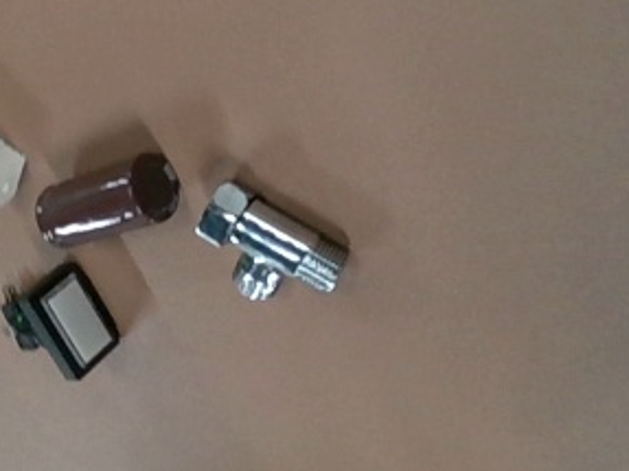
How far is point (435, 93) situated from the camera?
0.968 feet

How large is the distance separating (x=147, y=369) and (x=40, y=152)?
0.125 meters

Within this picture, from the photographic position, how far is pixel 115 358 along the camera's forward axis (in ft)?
1.426

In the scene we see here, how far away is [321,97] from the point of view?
311mm

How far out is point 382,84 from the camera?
0.300 m

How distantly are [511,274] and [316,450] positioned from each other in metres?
0.143

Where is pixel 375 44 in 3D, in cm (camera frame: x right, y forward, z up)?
(2.0, 29.3, 6.4)

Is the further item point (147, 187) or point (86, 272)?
point (86, 272)

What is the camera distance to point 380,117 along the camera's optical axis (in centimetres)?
30.7

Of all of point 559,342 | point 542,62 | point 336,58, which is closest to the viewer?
point 542,62

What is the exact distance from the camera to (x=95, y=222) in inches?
13.68

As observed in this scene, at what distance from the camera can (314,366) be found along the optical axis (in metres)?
0.382

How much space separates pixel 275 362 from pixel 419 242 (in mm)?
101

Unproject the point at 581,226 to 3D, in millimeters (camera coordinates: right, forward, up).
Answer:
(87, 301, 3)

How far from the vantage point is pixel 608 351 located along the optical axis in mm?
322

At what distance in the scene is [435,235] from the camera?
32.4 centimetres

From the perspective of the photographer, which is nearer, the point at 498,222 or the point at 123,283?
the point at 498,222

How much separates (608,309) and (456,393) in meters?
0.073

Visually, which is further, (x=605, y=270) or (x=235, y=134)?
(x=235, y=134)

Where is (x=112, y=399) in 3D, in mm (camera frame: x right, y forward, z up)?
(-110, 454, -90)

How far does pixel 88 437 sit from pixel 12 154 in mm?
186

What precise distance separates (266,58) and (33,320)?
17.7 cm

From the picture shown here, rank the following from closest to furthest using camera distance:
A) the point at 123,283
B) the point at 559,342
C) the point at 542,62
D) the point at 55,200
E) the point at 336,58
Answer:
the point at 542,62
the point at 336,58
the point at 559,342
the point at 55,200
the point at 123,283
